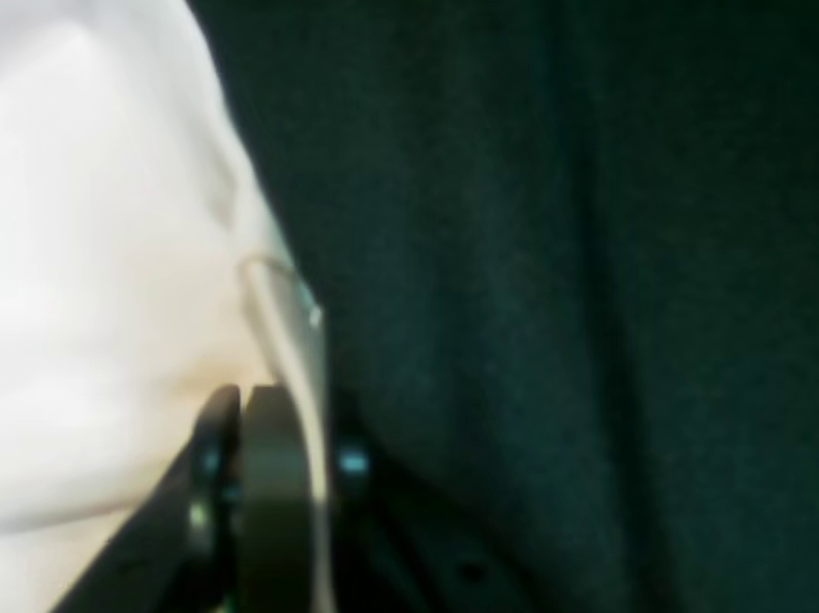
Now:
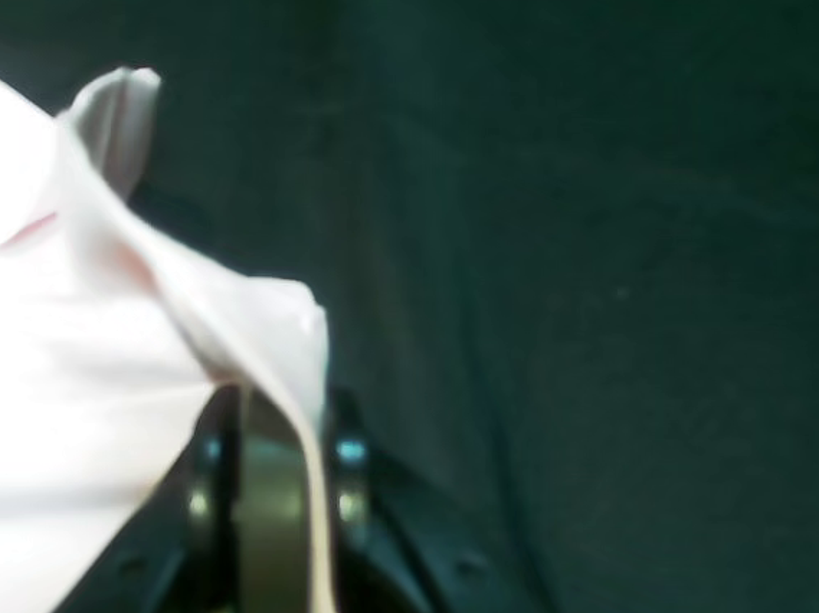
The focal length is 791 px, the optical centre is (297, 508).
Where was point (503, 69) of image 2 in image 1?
out of view
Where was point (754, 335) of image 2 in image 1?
out of view
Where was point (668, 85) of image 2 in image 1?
out of view
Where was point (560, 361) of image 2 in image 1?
[681, 70]
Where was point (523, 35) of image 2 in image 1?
out of view
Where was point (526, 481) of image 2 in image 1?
[618, 242]
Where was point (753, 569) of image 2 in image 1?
out of view
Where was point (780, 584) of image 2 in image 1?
out of view
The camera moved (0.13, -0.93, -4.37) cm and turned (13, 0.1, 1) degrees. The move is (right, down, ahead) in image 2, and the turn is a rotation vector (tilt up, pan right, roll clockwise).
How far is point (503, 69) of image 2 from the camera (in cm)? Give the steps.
In image 1: out of view, so can't triangulate
Estimated depth: about 21.9 cm
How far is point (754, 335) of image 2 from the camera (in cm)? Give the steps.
In image 1: out of view, so can't triangulate
Estimated depth: about 19.5 cm
